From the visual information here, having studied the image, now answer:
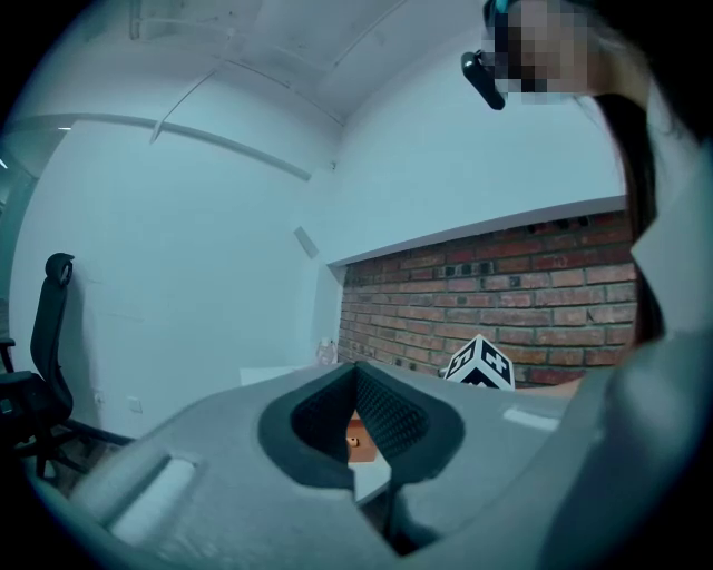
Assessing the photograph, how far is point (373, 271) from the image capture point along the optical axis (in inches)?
38.80

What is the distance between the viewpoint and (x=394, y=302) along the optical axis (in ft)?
2.700

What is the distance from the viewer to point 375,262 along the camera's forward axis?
0.985 metres

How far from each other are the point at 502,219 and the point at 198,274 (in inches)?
54.44

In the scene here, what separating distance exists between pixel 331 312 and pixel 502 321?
95.2 centimetres

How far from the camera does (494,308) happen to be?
0.481 meters

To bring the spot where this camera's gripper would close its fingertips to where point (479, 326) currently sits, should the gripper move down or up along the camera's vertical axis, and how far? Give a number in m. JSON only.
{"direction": "down", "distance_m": 0.102}

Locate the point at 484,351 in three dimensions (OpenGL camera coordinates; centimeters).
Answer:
(15.2, -8.1, -16.4)

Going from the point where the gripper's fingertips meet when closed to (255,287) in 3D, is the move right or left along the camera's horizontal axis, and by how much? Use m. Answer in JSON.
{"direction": "left", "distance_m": 0.629}

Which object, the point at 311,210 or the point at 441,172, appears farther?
the point at 311,210

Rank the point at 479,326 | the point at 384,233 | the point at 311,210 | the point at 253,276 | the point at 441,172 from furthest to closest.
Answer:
the point at 311,210, the point at 253,276, the point at 384,233, the point at 441,172, the point at 479,326

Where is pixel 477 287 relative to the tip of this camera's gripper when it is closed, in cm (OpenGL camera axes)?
(43.5, 3.6, -42.8)

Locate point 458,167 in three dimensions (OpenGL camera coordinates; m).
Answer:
(0.384, 0.435, -0.501)

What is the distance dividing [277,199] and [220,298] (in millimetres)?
770

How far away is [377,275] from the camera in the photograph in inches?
37.65

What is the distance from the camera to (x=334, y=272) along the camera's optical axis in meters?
1.177

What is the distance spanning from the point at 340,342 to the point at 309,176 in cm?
129.3

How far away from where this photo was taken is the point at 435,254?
695 mm

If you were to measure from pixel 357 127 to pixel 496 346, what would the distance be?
1.900 m

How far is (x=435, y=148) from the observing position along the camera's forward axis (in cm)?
58.9

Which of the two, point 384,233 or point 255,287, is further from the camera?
point 255,287

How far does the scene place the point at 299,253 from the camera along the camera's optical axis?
115.7 cm

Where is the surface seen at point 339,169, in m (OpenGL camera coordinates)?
(-0.146, 0.978, -1.286)

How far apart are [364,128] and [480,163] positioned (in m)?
1.165

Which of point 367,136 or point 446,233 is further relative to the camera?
point 367,136

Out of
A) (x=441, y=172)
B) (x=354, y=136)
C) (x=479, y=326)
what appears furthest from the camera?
(x=354, y=136)

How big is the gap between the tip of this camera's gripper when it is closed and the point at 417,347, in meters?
0.665
